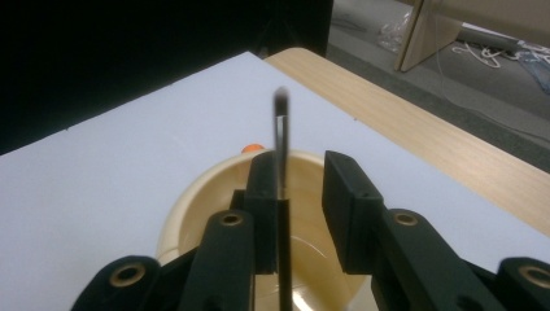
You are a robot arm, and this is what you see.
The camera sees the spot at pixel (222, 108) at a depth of 12.8 inches.
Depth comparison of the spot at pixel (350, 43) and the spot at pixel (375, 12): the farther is the spot at pixel (375, 12).
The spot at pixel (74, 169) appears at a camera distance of 10.5 inches.
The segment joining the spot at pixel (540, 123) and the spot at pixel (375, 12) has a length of 53.4 inches.
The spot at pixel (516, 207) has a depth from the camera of 9.8 inches.
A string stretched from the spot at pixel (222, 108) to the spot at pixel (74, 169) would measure 6.2 inches.
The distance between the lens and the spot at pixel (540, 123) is 52.3 inches.
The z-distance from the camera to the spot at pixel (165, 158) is 10.7 inches.
